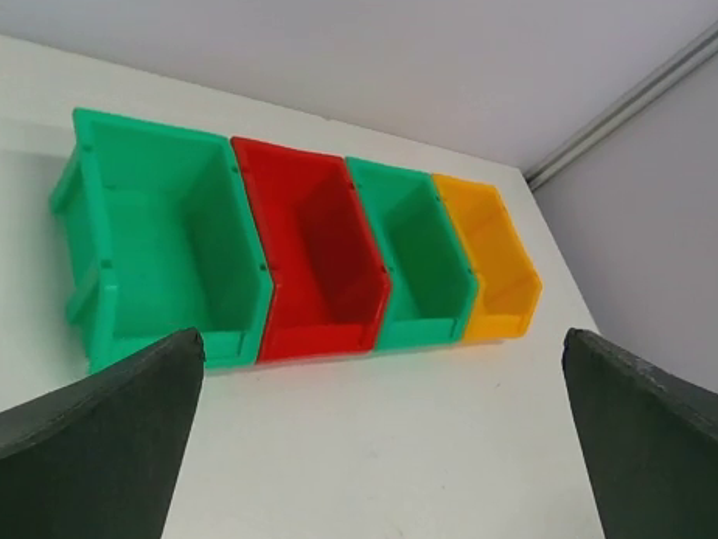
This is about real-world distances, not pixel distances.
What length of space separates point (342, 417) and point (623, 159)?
2.132 ft

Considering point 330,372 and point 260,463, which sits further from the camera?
point 330,372

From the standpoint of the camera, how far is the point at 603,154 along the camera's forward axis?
0.945m

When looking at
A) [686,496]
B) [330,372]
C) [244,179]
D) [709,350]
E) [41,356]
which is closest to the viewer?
[686,496]

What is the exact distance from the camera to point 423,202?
651 millimetres

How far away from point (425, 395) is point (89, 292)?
33.2 cm

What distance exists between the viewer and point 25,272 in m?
0.426

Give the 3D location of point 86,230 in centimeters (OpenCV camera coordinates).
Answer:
(-18.4, -2.6, 41.9)

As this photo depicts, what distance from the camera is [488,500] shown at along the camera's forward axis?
1.889ft

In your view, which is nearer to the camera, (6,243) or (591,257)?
(6,243)

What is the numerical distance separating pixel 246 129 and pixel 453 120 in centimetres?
32.2

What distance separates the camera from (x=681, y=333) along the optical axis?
845 millimetres

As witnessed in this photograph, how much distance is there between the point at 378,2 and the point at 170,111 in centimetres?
23.3

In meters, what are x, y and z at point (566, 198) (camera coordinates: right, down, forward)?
(0.343, -0.118, 0.991)

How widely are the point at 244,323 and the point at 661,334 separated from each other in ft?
2.201

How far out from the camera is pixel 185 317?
47.9 centimetres

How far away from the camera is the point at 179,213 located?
1.722ft

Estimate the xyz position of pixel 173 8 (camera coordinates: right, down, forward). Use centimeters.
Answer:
(-16.5, -23.3, 55.1)

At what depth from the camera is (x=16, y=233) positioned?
43.6cm

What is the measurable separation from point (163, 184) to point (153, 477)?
1.393 ft

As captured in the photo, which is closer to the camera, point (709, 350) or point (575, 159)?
point (709, 350)

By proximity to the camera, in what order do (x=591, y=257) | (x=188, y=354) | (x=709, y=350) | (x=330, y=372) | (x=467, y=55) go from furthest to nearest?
(x=591, y=257)
(x=709, y=350)
(x=467, y=55)
(x=330, y=372)
(x=188, y=354)

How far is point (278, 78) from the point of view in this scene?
666 millimetres
